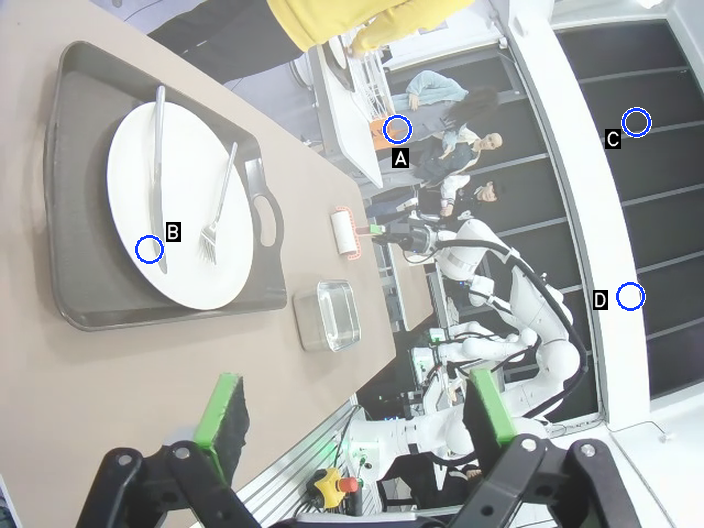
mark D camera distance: 381 cm
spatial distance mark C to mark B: 524 cm
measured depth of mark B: 37 cm
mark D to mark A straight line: 330 cm
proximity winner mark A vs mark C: mark A
